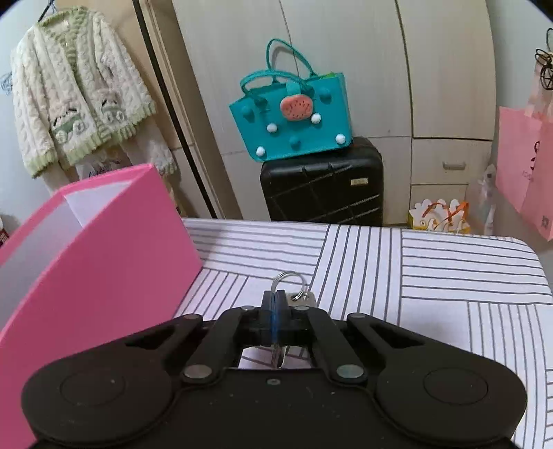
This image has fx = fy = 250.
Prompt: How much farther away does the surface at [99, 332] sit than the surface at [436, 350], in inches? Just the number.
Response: 2.9

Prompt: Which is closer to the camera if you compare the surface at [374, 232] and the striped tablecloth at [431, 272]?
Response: striped tablecloth at [431, 272]

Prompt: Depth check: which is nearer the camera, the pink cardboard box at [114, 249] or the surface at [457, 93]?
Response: pink cardboard box at [114, 249]

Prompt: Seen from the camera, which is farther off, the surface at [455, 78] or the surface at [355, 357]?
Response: surface at [455, 78]

